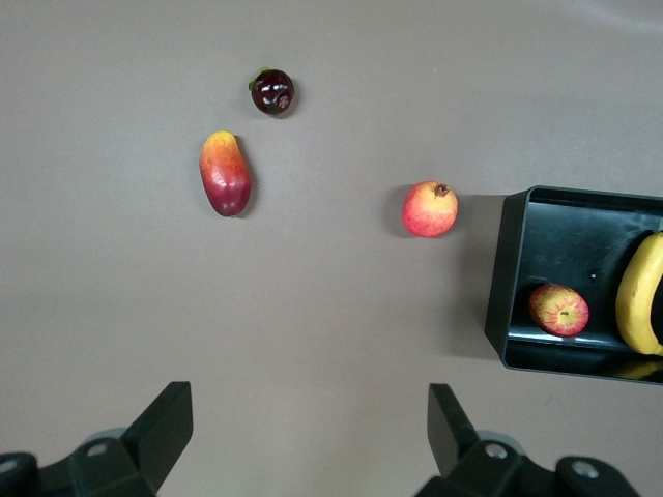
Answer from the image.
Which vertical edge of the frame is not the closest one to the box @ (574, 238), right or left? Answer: Left
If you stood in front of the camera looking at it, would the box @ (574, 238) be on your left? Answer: Yes
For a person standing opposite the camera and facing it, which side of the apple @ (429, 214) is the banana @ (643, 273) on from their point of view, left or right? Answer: Left
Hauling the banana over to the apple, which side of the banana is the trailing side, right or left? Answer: Right
